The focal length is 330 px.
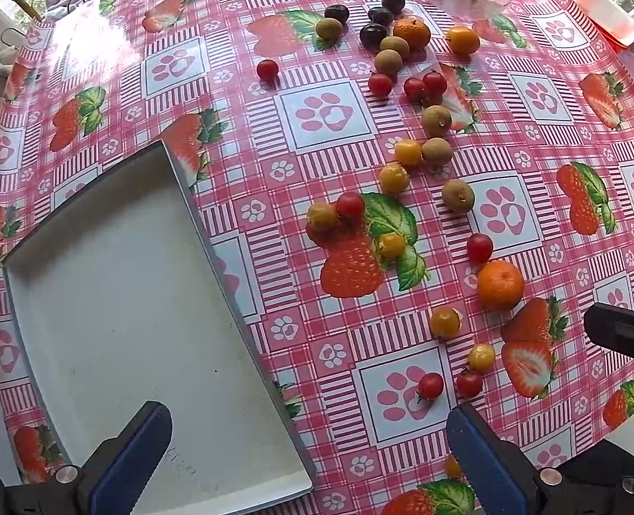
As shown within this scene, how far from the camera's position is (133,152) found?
0.894 ft

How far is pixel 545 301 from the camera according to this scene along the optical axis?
0.241m

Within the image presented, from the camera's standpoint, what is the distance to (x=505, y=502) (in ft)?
0.184

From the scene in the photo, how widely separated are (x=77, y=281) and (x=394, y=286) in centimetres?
27.7

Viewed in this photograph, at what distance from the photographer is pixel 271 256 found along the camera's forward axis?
252 mm

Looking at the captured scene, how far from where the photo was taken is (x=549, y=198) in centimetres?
26.1

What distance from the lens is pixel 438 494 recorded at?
8.43 inches

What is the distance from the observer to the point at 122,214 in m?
0.256

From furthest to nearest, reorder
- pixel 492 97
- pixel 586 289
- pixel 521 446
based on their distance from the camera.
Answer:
pixel 492 97
pixel 586 289
pixel 521 446

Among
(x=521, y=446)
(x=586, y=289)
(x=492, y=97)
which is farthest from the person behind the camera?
(x=492, y=97)

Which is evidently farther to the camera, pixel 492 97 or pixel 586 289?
pixel 492 97

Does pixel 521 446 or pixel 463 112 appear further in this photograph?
pixel 463 112

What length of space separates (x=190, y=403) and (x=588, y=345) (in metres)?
0.368

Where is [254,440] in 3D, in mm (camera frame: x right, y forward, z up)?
(-48, 224, -140)

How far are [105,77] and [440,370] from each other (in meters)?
0.467

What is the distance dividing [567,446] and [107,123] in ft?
1.874

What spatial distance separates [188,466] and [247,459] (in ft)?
0.176

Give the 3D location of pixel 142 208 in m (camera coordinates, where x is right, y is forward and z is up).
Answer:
(-0.149, 0.257, 0.047)

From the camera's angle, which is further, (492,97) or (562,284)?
(492,97)

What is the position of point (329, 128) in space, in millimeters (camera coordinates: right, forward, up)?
(11, 271, 112)

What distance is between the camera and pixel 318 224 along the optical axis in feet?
0.788

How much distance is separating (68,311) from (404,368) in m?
0.301

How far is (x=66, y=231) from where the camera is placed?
25.0 cm
